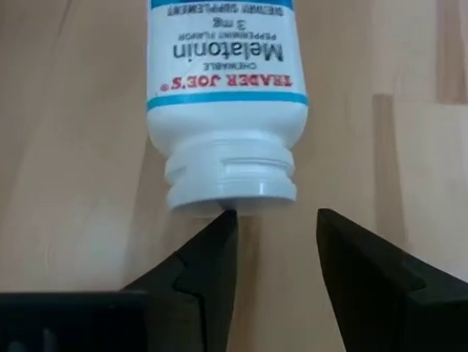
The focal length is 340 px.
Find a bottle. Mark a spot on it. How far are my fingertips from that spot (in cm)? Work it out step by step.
Where the fingertips would meet: at (277, 226), depth ~ 11.0 cm
Bottle: at (227, 99), depth ~ 9.2 cm
Forward = object depth - fingertip depth = 9.2 - 11.0 = -1.8 cm
Right of the fingertips ~ -1.5 cm
Down from the fingertips ~ -3.7 cm
Distance = sqrt(forward**2 + right**2 + down**2) = sqrt((-1.8)**2 + (-1.5)**2 + (-3.7)**2) = 4.4 cm
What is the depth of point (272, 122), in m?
0.094
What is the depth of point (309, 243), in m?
0.125
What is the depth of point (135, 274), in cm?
11.7
